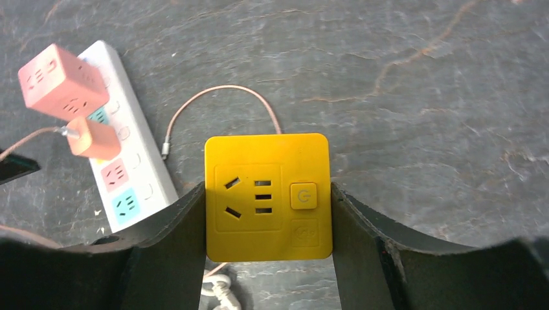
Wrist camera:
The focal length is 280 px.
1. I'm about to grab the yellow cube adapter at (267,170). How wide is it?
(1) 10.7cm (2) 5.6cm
2
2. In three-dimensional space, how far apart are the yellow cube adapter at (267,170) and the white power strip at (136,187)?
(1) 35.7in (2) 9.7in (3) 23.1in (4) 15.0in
2
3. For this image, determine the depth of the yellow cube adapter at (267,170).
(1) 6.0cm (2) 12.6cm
2
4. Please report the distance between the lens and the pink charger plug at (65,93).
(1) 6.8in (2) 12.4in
2
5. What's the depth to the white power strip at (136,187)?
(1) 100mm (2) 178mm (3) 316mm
3
